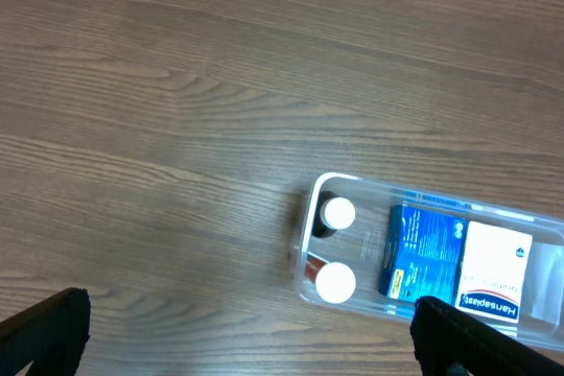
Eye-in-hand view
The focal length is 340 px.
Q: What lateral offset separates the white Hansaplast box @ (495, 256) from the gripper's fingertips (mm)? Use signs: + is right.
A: 295
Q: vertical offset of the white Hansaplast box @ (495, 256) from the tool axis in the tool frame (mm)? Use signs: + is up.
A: -178
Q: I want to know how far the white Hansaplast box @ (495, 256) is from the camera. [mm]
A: 403
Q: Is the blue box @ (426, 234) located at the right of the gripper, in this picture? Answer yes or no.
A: yes
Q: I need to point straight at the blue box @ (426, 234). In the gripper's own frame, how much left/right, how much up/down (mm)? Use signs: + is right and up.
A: [213, -157]
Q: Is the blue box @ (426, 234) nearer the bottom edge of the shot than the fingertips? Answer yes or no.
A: no
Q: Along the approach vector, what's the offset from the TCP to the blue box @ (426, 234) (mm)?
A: 271
